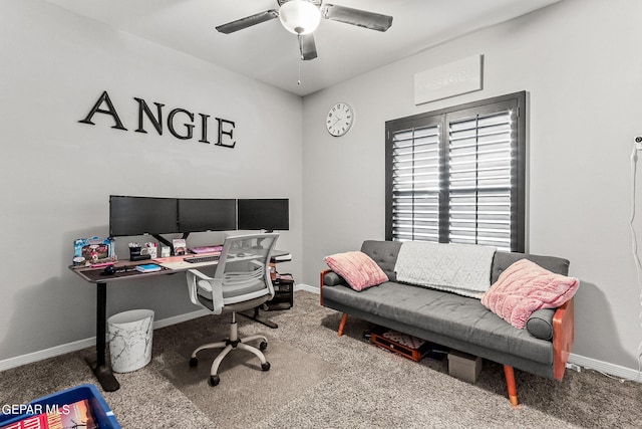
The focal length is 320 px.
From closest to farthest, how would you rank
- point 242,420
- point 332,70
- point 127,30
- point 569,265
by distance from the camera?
point 242,420, point 569,265, point 127,30, point 332,70

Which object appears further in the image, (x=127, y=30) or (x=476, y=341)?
(x=127, y=30)

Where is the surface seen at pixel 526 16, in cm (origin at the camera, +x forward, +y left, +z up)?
(275, -177, 171)

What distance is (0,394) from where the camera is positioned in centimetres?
212

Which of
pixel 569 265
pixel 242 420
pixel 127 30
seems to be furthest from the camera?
pixel 127 30

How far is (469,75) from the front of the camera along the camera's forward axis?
3066mm

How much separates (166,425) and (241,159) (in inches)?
114

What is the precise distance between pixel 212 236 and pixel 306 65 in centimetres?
228

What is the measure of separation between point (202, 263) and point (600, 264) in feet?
10.4

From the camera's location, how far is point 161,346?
9.38ft

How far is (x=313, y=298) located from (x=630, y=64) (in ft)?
12.4

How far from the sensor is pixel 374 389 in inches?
86.0

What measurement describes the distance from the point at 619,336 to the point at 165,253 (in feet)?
12.5

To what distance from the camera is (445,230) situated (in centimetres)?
324

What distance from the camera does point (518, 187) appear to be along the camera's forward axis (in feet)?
9.07

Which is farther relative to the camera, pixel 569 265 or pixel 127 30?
pixel 127 30

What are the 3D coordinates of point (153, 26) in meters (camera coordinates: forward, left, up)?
(2.93, 1.54, 1.73)

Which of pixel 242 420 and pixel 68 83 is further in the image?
pixel 68 83

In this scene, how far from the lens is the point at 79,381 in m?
2.29

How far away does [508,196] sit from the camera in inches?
112

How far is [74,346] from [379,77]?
410 cm

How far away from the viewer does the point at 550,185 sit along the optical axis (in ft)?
8.72

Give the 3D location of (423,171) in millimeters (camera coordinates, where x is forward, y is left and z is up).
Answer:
(3408, -1100, 461)
